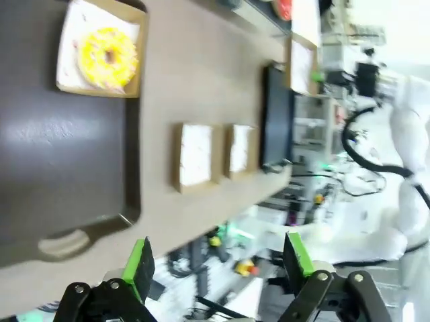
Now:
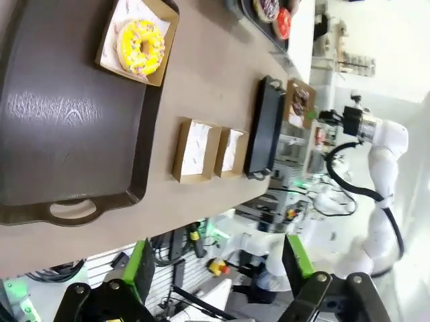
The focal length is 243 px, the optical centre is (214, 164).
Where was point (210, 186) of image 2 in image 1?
[220, 190]
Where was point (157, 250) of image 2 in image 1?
[174, 262]
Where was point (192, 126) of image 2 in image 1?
[186, 131]
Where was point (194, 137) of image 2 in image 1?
[193, 142]
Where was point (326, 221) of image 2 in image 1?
[356, 202]
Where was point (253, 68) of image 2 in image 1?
[253, 54]
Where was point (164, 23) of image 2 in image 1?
[134, 26]
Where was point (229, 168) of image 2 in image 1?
[241, 166]
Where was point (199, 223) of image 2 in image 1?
[218, 228]
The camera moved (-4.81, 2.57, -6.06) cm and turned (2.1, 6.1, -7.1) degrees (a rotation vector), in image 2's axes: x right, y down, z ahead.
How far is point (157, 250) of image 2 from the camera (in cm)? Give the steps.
In image 1: (174, 262)
Lens distortion: too large to triangulate
Estimated depth ≈ 76.8 cm
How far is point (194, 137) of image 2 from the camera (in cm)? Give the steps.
In image 1: (193, 142)
Lens distortion: small
With the camera's turn undone = (193, 142) rotated by (-2.1, -6.1, 7.1) degrees = (169, 147)
Disparity in x = 169 − 194 = -25 px
Pixels from centre = 169 − 214 = -45 px
Depth = (focal length × move right − pixels from centre × move ahead) / disparity = (243 × (-4.81) − (-45) × (-6.06)) / (-25) = (-1168.83 − 272.7) / (-25) = -1441.53 / (-25) = 57.7 cm
